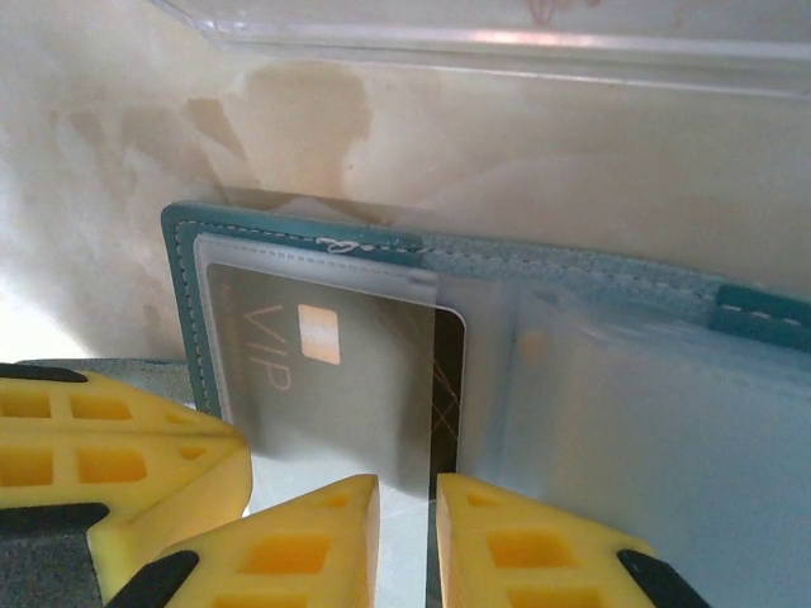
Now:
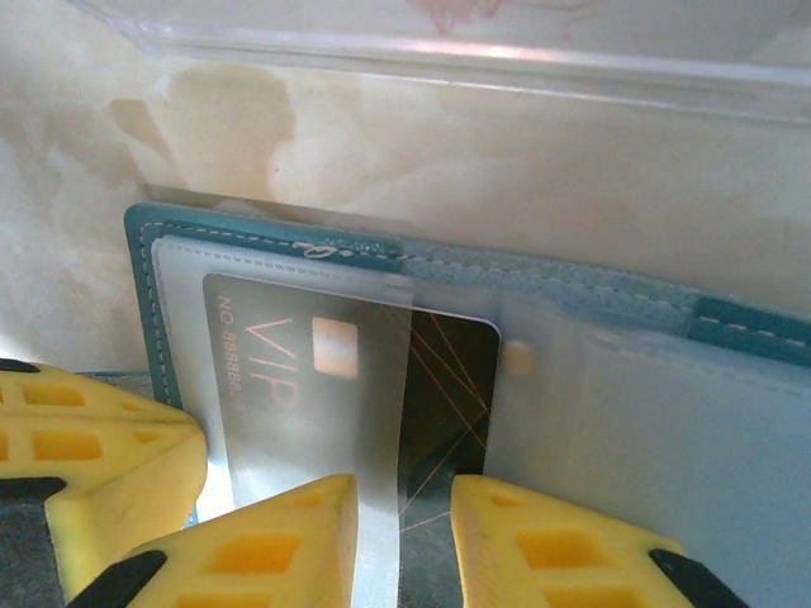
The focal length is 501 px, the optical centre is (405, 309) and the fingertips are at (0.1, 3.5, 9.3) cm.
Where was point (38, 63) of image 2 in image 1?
[119, 64]
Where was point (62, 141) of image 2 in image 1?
[139, 140]
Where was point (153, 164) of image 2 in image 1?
[227, 162]
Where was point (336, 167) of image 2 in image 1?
[412, 164]
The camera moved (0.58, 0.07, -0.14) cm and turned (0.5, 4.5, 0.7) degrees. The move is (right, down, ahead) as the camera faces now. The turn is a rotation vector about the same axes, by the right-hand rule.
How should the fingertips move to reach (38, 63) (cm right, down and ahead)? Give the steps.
Same point in image 1: (119, 64)
Lens distortion: small
Without the rotation = (119, 64) rotated by (-0.5, -4.5, -0.7) degrees = (63, 61)
Disparity in x = 63 - 38 = 25 px
Pixels from centre = 63 - 405 = -342 px
Depth = (focal length * move right - pixels from centre * move ahead) / disparity = (501 * 0.58 - (-342) * (-0.14)) / 25 = (290.58 - 47.88) / 25 = 242.7 / 25 = 9.7 cm
Right of the camera = (x - centre x) * depth / focal length = (38 - 405) * 9.7 / 501 = -7.1 cm
Down from the camera = (y - centre y) * depth / focal length = (63 - 309) * 9.7 / 501 = -4.8 cm
Offset = (right, down, depth) - fingertips = (-7.1, -4.8, 9.7) - (0.1, 3.5, 9.3) = (-7.2, -8.3, 0.4) cm
Between the fingers? no
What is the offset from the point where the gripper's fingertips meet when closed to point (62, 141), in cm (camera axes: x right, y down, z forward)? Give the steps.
Same point in image 1: (139, 140)
Lens distortion: small
Without the rotation = (139, 140) rotated by (-0.5, -4.5, -0.7) degrees = (85, 141)
Disparity in x = 85 - 62 = 23 px
Pixels from centre = 85 - 405 = -320 px
Depth = (focal length * move right - pixels from centre * move ahead) / disparity = (501 * 0.58 - (-320) * (-0.14)) / 23 = (290.58 - 44.8) / 23 = 245.78 / 23 = 10.7 cm
Right of the camera = (x - centre x) * depth / focal length = (62 - 405) * 10.7 / 501 = -7.3 cm
Down from the camera = (y - centre y) * depth / focal length = (141 - 309) * 10.7 / 501 = -3.6 cm
Offset = (right, down, depth) - fingertips = (-7.3, -3.6, 10.7) - (0.1, 3.5, 9.3) = (-7.4, -7.1, 1.4) cm
Between the fingers? no
